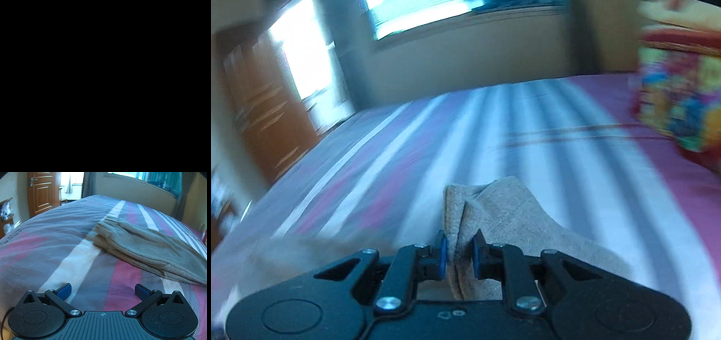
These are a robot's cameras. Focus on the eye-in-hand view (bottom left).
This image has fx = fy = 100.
the wooden door near column 40, row 195 vs the striped bedspread near column 64, row 244 nearer camera: The striped bedspread
the point at column 124, row 197 depth estimate: 145.6 cm
the point at column 122, row 298 depth (from camera): 12.4 cm
the point at column 128, row 245 depth: 20.0 cm
